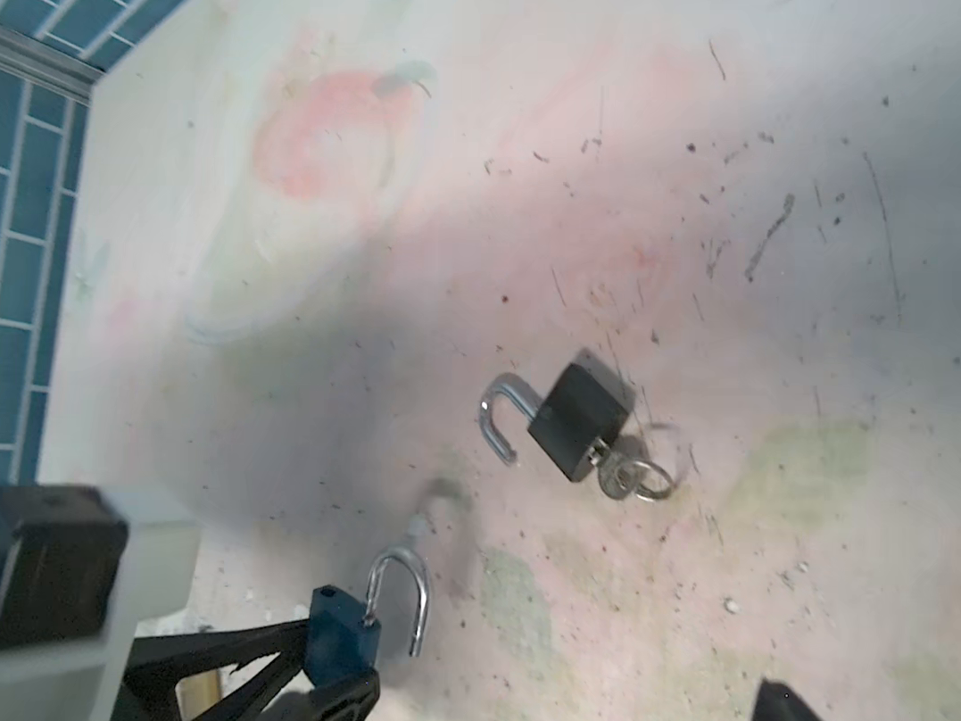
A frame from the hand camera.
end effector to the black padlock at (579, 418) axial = 12.9 cm.
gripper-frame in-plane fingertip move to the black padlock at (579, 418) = 2.3 cm to the right / 2.5 cm down.
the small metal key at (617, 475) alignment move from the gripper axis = 3.6 cm to the right / 4.2 cm down.
